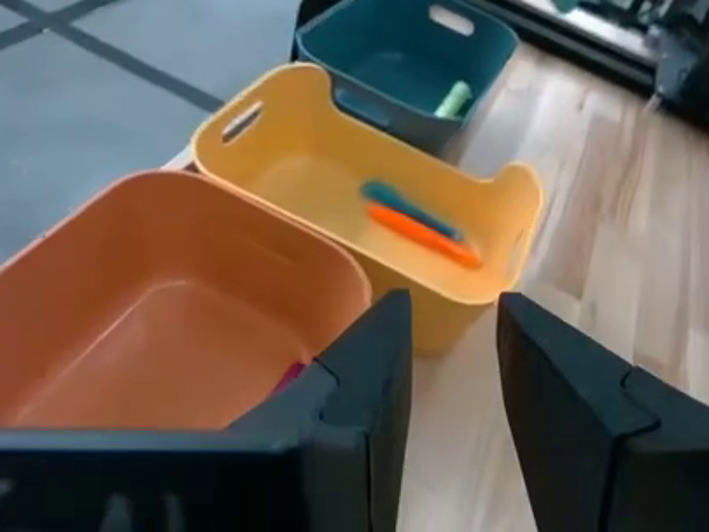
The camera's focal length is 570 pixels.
How far does the TCP still need to travel forward to reach the level of the orange bin located at <139, 328>? Reply in plain English.
Answer:
About 18.0 cm along the axis.
how much do we translate the arm in the plane normal to the approach direction to target the orange bin located at <139, 328>
Reply in plain English.
Answer:
16.4 cm to the left and 10.8 cm down, roughly.
